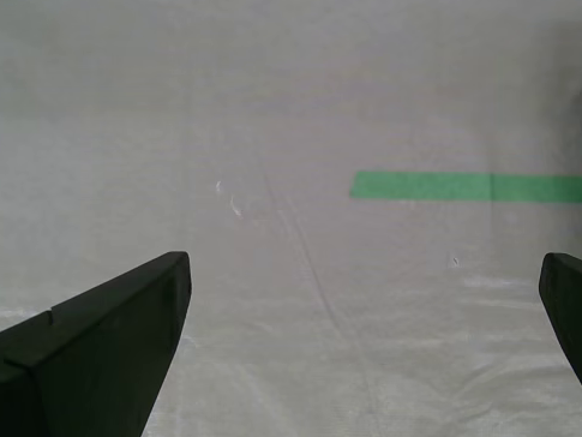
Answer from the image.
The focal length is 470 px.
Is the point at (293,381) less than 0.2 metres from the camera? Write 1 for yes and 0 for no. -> 0
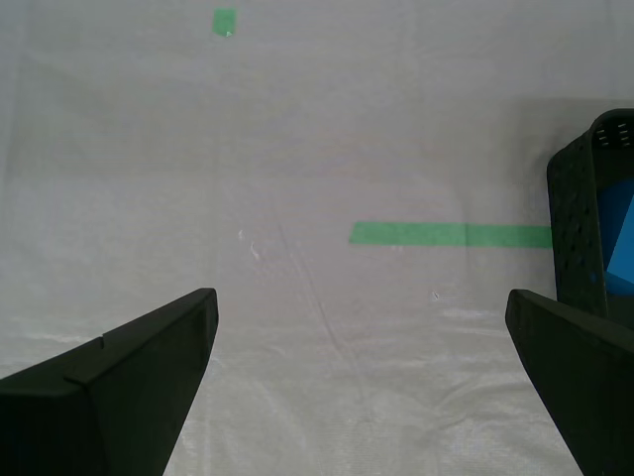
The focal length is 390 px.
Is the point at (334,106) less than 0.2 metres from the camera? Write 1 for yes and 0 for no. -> 0
